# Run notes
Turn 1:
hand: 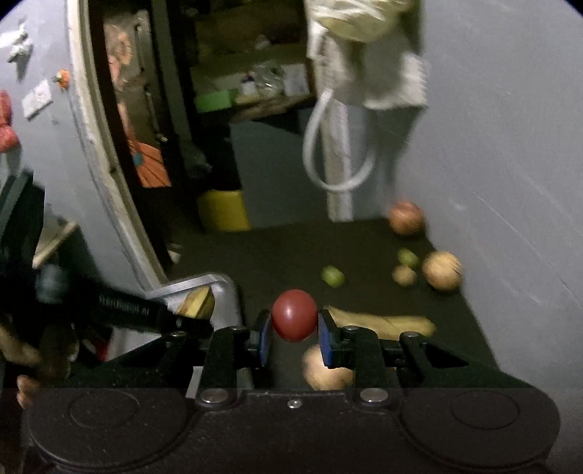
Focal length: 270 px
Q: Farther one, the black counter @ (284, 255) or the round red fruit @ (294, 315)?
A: black counter
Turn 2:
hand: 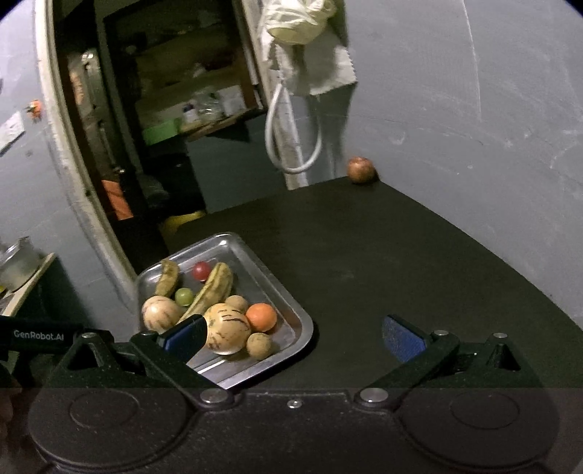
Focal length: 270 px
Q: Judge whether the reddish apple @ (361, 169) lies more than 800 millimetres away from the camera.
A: nope
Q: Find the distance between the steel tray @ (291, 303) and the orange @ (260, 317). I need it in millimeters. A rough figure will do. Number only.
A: 42
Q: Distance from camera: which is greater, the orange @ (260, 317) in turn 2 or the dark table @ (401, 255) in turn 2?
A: dark table
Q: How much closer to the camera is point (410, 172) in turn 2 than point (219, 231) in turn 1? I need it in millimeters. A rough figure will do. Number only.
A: 1412
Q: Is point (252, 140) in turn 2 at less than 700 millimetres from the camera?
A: nope
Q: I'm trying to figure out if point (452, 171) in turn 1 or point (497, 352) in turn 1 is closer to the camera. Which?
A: point (497, 352) in turn 1
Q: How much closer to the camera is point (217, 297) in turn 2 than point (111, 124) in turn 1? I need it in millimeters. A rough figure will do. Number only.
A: 373
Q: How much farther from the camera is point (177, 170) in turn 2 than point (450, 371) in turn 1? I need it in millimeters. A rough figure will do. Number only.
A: 1572
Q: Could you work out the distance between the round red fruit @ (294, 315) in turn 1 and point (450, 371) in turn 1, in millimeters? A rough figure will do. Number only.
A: 89
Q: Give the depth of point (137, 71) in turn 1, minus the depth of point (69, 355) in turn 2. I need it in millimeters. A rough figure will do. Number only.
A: 1058
